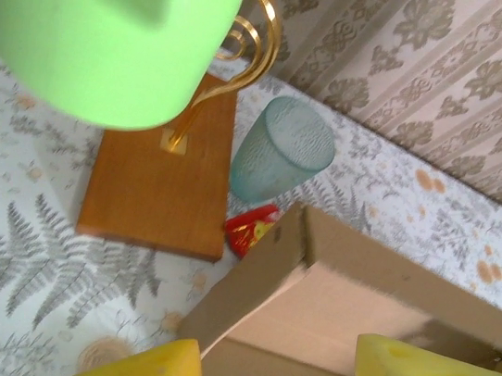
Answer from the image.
[INFO] the flat orange-brown wooden slab sideways correction: left 0.10 m
[INFO] camera-to-frosted teal cup distance: 0.29 m
[INFO] axial distance tip to the flat orange-brown wooden slab: 0.23 m
